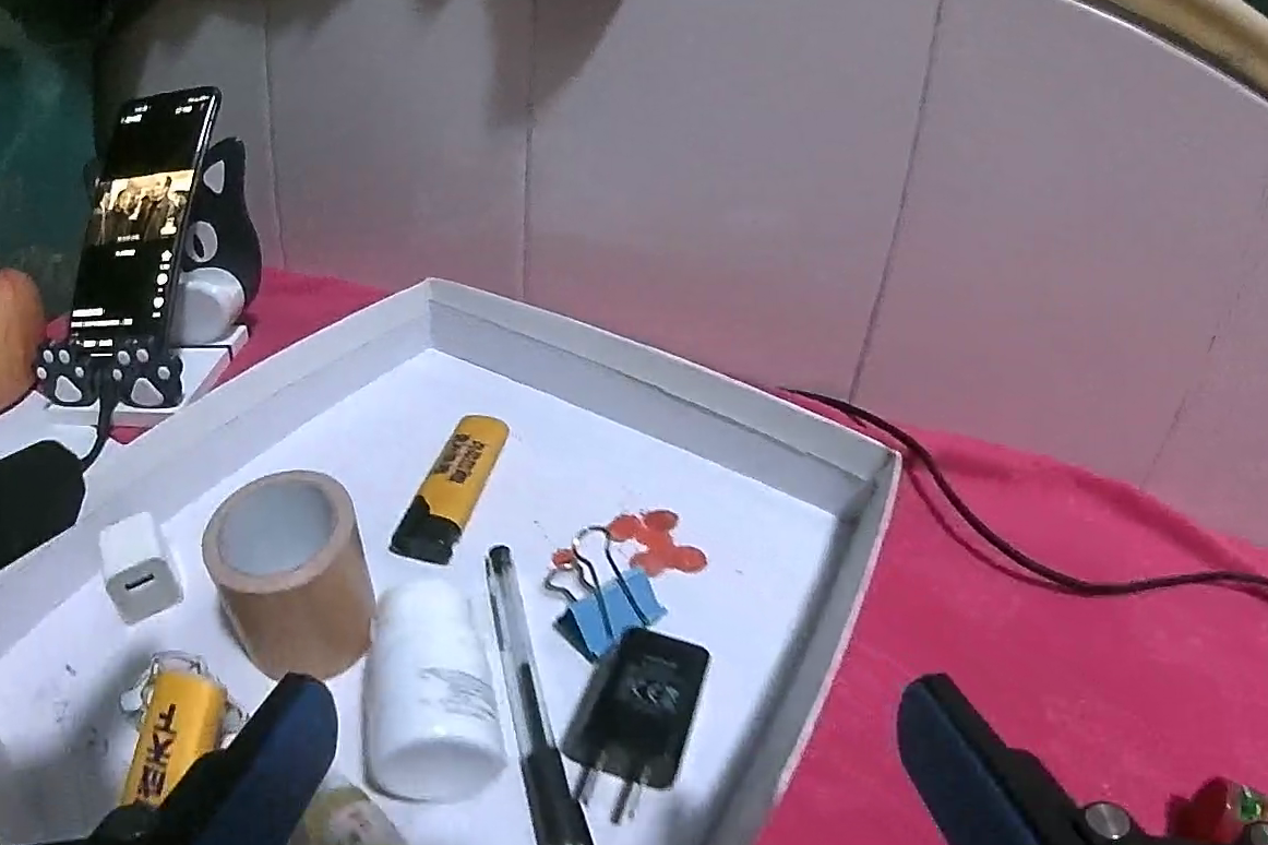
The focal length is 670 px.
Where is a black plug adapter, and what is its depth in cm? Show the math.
Location: (643, 705)
Edges: (581, 699), (685, 747)
Apparent size = √((685 − 581)² + (747 − 699)²) = 115 px
Actual size ≈ 3.2 cm
Distance = focal length × actual size ÷ apparent size = 670 × 3.2 ÷ 115 = 18.6 cm
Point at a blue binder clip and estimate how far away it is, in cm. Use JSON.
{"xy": [612, 613], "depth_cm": 21.7}
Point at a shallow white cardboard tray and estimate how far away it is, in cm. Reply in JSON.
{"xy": [850, 509], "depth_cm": 27.3}
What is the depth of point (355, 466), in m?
0.277
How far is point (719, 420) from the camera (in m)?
0.290
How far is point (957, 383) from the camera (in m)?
0.323
